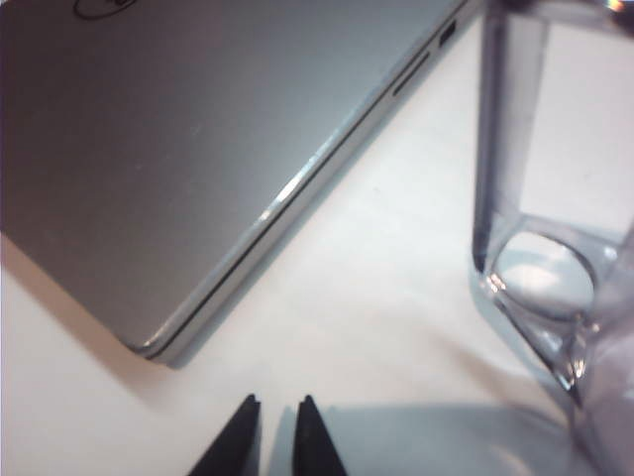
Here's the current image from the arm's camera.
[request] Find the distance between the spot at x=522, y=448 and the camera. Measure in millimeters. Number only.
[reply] 109
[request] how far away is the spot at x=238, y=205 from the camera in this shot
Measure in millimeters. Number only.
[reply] 144
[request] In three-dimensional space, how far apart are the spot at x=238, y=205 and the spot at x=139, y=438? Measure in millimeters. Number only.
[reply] 74
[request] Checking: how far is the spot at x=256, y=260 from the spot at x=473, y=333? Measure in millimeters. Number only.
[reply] 68
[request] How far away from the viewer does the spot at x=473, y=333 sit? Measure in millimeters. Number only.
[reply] 126
